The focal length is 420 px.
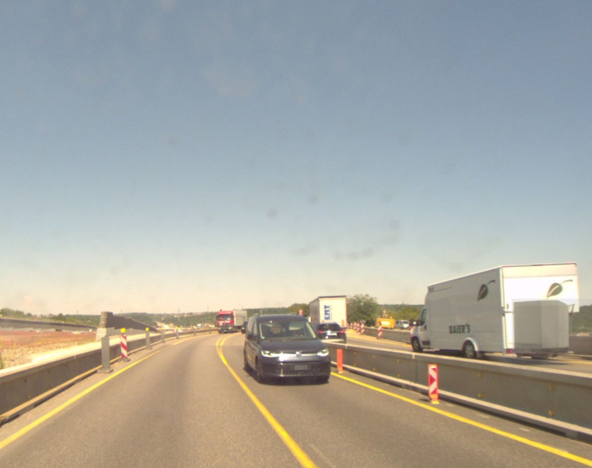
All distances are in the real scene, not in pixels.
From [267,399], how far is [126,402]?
3.11 metres

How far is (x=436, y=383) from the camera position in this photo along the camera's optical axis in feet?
26.2

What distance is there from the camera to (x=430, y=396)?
24.8 ft

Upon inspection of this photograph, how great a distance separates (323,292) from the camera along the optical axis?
4148 cm

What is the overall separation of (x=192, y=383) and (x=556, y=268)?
35.6 ft

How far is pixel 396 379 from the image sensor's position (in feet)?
33.1

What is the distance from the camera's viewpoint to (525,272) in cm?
1420

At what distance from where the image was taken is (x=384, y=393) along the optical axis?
9662 mm

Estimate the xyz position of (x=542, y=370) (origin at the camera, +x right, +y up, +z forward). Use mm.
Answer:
(7014, -4176, 14187)

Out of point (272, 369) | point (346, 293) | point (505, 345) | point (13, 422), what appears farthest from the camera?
point (346, 293)

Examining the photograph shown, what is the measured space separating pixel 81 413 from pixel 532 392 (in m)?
7.25

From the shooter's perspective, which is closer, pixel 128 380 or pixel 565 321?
pixel 128 380

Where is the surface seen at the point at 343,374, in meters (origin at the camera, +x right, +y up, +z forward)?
(1.37, -4.21, 12.86)

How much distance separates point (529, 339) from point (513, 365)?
2503mm

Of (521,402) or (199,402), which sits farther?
(199,402)

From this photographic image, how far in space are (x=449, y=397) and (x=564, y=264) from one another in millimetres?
7935

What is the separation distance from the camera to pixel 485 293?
15635mm

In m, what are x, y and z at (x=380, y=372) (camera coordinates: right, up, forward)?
(2.02, -3.46, 10.90)

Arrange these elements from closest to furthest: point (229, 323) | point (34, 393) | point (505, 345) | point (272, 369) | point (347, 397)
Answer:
point (34, 393) < point (347, 397) < point (272, 369) < point (505, 345) < point (229, 323)

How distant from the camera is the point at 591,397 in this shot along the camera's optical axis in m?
5.61

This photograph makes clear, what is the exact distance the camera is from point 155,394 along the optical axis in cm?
897

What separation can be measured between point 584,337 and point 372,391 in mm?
7337

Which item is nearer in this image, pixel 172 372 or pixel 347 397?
pixel 347 397
